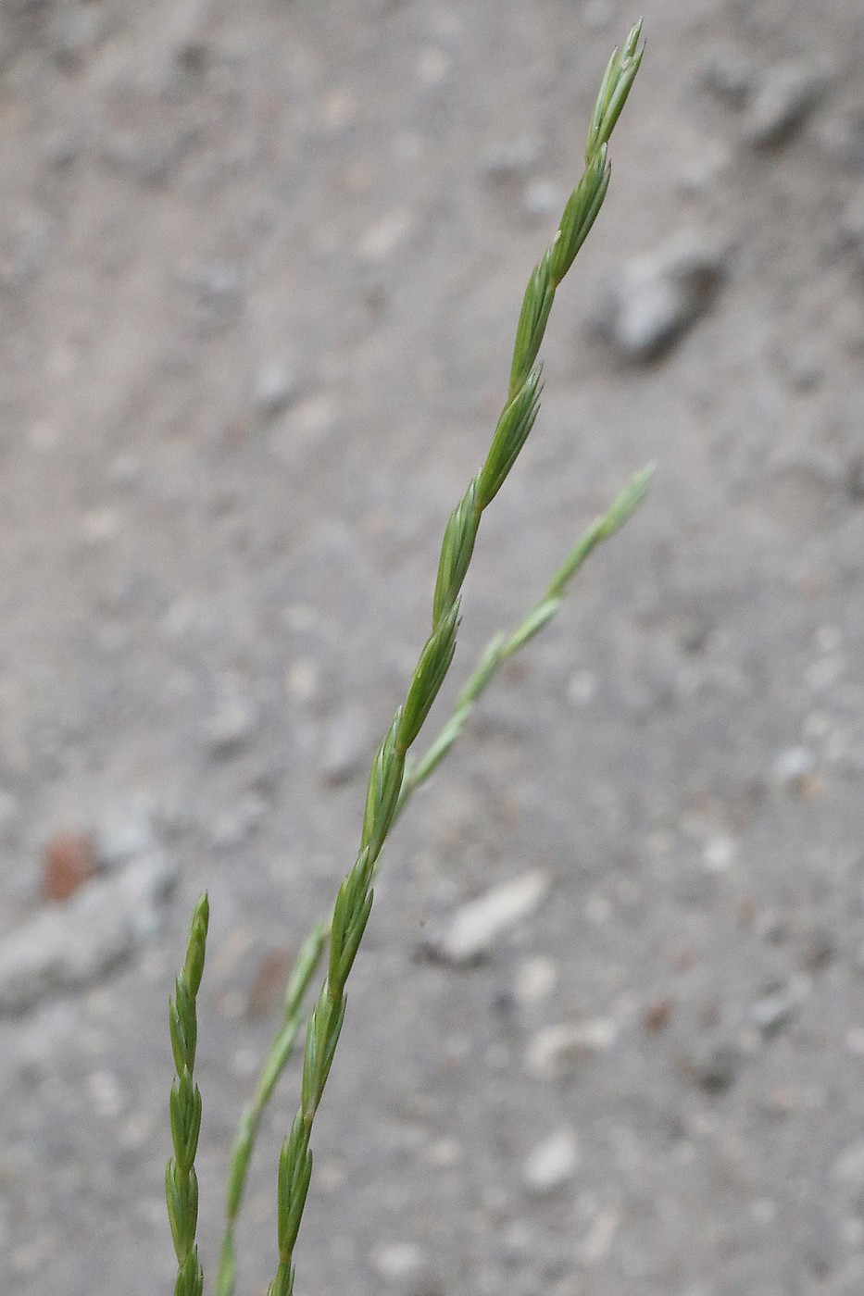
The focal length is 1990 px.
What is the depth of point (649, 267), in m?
0.207
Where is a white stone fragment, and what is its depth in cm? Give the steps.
Pixel: (489, 919)
Opposite edges: (439, 956), (546, 877)
Size in pixels = sqrt((546 - 439)^2 + (956 - 877)^2) = 133 px
True size ≈ 1.2 cm
Distance from the camera = focal length * true size / size in pixels = 1990 * 1.2 / 133 = 18.0 cm
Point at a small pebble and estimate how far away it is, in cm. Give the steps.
Pixel: (657, 295)
Opposite edges: (607, 339), (719, 246)
Size in pixels = sqrt((719 - 607)^2 + (339 - 246)^2) = 146 px
True size ≈ 1.5 cm
Distance from the camera = focal length * true size / size in pixels = 1990 * 1.5 / 146 = 20.4 cm
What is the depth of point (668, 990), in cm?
17.1
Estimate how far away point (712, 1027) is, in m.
0.167
